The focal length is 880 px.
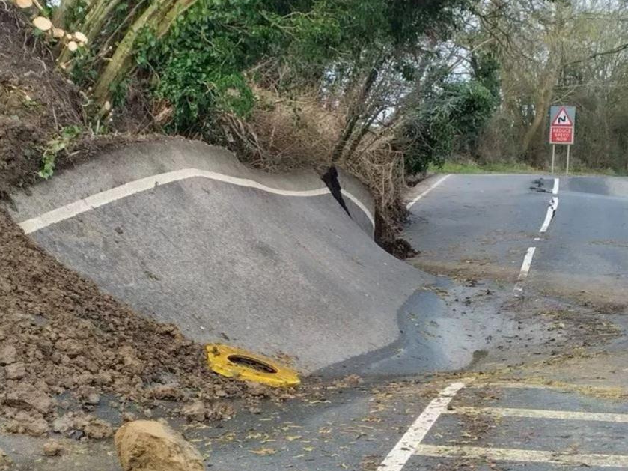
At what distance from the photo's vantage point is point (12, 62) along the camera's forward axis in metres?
10.6

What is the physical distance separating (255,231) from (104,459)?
6077 millimetres

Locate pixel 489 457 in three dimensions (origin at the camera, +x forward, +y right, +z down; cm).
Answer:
(549, 108, 137)

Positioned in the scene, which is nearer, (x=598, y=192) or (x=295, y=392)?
(x=295, y=392)

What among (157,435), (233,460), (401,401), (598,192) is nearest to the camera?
(157,435)

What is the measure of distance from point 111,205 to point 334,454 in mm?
4563

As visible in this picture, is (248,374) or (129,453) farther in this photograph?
(248,374)

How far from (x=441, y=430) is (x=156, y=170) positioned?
17.9 feet

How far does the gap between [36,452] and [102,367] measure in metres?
1.47

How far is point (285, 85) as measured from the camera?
1613cm

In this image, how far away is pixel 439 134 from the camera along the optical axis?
2229cm

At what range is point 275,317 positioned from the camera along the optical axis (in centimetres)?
933

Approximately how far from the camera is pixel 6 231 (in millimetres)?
7576

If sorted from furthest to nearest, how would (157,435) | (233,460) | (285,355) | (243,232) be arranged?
1. (243,232)
2. (285,355)
3. (233,460)
4. (157,435)

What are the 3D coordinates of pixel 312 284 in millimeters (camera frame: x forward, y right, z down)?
(10788, -19, 594)

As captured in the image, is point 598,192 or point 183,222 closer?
point 183,222

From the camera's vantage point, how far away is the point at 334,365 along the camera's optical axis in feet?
29.2

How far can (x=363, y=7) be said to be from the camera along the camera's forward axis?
12750mm

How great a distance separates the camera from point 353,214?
58.5ft

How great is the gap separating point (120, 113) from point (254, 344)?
4.69m

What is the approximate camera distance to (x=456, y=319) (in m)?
12.3

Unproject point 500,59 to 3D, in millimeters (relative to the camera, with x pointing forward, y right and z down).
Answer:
(22227, 4646, -4390)

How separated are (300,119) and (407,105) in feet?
16.5
